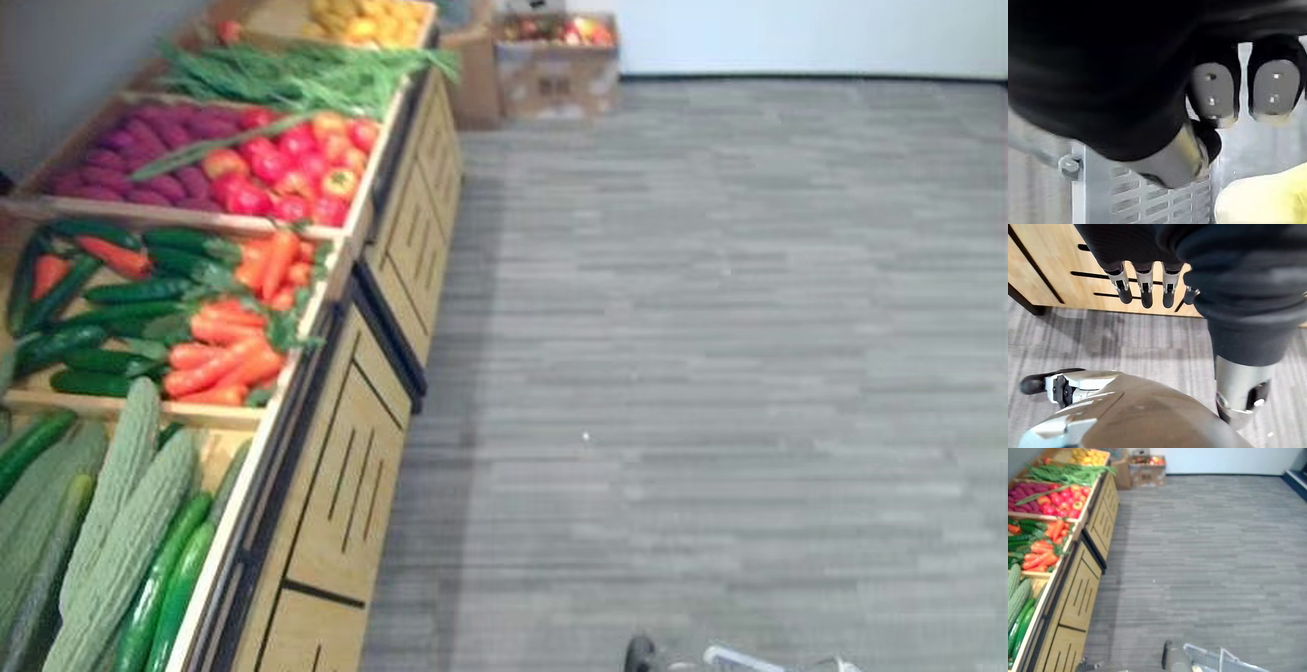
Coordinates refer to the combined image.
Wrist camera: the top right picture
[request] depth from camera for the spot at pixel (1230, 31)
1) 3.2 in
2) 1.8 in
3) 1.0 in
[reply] 1
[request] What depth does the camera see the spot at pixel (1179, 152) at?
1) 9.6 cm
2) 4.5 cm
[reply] 1
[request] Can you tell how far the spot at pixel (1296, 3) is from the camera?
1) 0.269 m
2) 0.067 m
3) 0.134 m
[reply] 2
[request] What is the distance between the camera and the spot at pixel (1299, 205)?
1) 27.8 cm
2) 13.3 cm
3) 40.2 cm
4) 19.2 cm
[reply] 1
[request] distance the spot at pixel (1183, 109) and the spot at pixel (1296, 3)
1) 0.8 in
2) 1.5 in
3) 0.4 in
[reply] 2
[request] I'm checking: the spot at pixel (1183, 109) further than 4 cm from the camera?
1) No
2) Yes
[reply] 2
